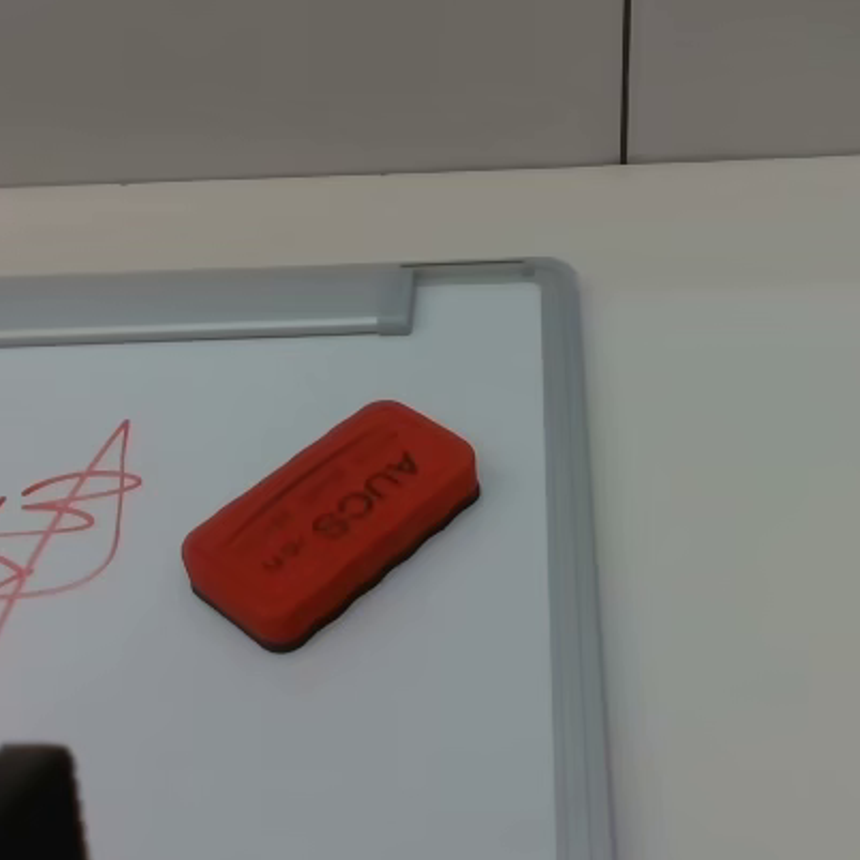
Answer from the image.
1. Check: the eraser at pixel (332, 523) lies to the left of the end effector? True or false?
true
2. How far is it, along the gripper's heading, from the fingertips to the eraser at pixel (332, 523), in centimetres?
approximately 30.5 centimetres
